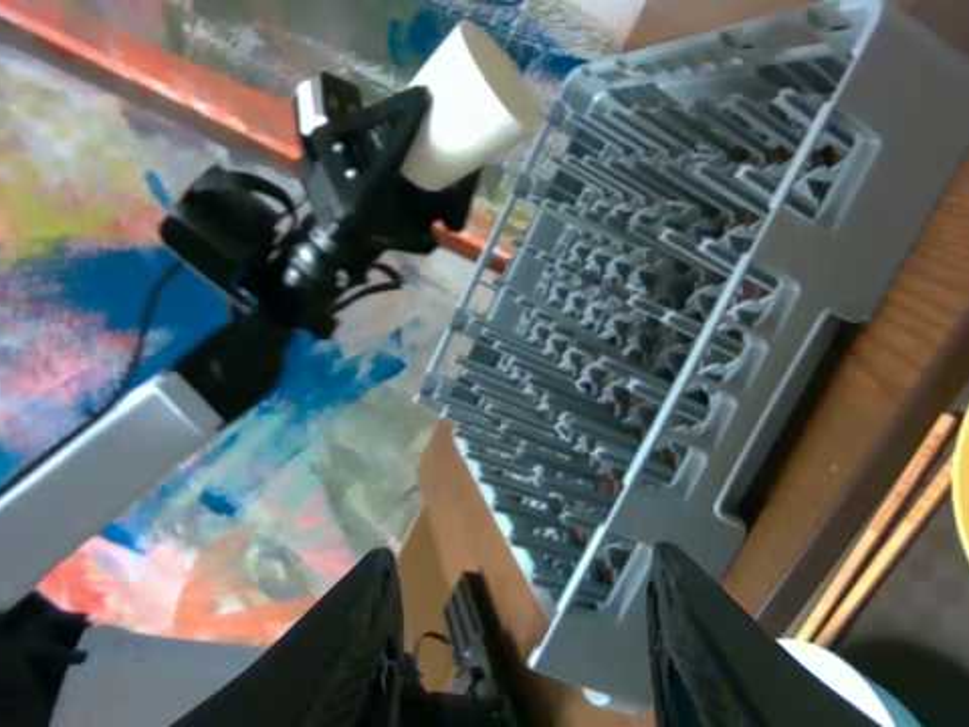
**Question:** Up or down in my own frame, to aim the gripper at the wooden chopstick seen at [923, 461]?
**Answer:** Down.

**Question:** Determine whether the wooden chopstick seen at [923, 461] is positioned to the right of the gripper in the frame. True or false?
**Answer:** true

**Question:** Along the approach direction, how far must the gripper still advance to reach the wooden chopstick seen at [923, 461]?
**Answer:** Approx. 8.6 in.

